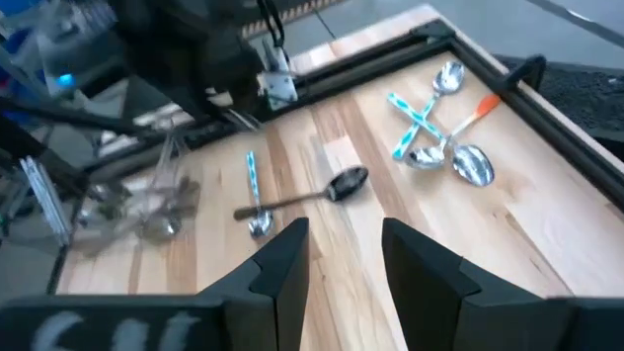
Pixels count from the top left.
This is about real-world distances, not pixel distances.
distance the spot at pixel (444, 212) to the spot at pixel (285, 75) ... 40.0cm.
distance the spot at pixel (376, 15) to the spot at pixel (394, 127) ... 234.7cm.
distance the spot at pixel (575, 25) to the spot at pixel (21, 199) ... 252.8cm.
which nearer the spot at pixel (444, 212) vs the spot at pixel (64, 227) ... The spot at pixel (444, 212).
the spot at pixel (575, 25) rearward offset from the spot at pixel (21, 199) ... 127.8cm.
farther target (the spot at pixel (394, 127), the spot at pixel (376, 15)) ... The spot at pixel (376, 15).
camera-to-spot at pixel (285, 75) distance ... 62.4cm.
